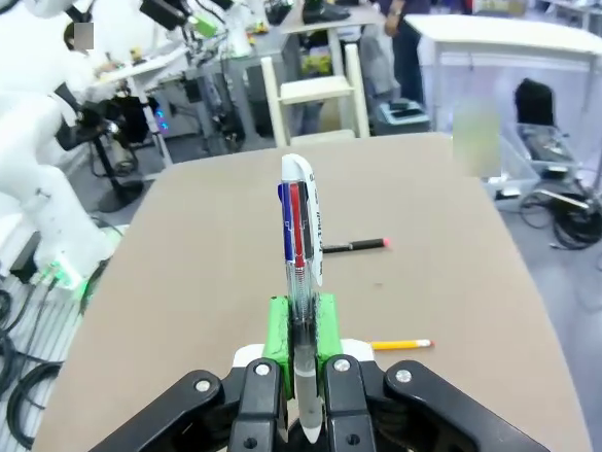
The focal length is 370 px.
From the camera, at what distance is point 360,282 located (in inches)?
17.12

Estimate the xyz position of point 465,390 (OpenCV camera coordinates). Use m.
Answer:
(0.156, 0.154, 0.305)

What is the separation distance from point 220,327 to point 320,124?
233.2 centimetres

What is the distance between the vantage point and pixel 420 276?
425 mm

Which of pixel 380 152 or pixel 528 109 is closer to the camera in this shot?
pixel 380 152

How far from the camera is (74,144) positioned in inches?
74.75

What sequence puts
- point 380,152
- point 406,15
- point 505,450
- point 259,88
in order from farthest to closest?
point 259,88 > point 406,15 > point 380,152 > point 505,450

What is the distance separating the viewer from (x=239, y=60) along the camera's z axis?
6.820ft

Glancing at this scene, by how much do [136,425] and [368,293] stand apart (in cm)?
36.4

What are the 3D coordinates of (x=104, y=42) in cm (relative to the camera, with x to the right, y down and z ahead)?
(-166.8, -157.3, 260.3)

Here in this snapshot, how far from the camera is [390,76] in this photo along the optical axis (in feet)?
10.075

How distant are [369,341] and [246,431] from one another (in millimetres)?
313

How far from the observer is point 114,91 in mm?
2178

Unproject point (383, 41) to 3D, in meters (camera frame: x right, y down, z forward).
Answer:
(0.705, -1.583, 2.885)

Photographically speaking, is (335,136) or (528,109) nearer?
(335,136)

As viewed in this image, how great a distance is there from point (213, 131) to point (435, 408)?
2.519 meters

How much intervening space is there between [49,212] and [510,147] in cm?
228.8

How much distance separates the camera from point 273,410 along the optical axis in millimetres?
84

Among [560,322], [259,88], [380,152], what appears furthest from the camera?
[259,88]

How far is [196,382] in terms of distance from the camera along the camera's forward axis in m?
0.092

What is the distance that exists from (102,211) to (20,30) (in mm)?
1624

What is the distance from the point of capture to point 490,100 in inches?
112.41
